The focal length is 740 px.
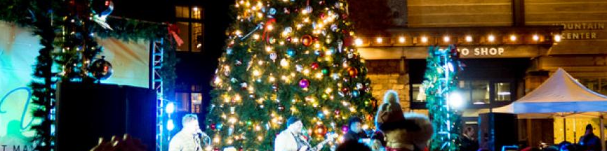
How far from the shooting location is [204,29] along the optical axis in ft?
74.4

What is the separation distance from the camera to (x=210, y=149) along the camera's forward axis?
13182mm

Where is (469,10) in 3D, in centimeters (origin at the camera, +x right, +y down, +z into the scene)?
(471, -184, 2086)

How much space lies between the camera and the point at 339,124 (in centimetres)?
1397

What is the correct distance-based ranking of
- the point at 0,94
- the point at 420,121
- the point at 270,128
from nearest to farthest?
the point at 420,121 → the point at 0,94 → the point at 270,128

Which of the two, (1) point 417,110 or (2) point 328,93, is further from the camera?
(1) point 417,110

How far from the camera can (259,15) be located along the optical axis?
1409cm

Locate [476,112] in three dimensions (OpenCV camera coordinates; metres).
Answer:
(4.96, 1.07, 20.99)

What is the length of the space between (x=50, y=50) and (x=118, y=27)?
476 centimetres

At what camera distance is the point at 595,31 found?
21.0 meters

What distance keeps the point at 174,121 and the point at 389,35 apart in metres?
6.11

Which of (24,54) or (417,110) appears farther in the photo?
(417,110)

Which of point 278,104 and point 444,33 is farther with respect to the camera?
point 444,33

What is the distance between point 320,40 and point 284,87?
1.13m

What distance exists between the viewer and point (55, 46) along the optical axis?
703 cm

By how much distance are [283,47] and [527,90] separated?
9.55 meters

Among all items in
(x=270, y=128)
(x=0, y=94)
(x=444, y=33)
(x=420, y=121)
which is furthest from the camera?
(x=444, y=33)

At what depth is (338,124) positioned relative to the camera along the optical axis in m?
14.0

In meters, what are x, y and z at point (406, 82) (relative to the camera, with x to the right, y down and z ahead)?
(2.81, 0.18, 20.04)

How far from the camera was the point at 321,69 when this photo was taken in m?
13.9

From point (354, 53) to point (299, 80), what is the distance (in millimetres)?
1338

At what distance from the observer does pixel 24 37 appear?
11161 mm

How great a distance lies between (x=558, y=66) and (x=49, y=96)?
17380mm
